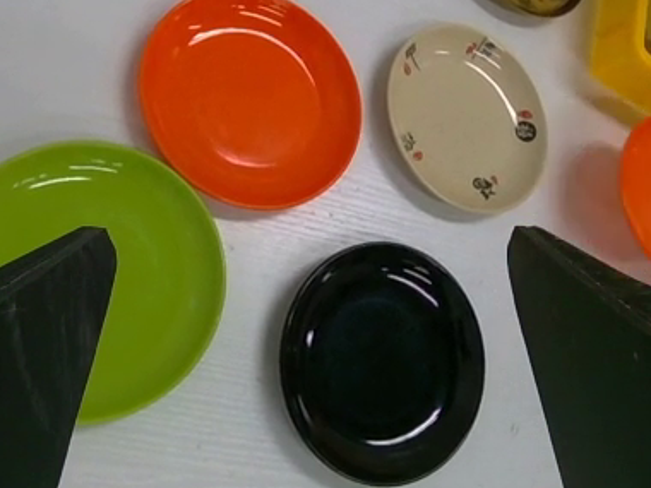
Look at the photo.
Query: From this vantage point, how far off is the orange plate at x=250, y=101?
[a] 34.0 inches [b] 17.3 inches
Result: [b]
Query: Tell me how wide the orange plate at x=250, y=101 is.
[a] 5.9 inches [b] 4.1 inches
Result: [a]
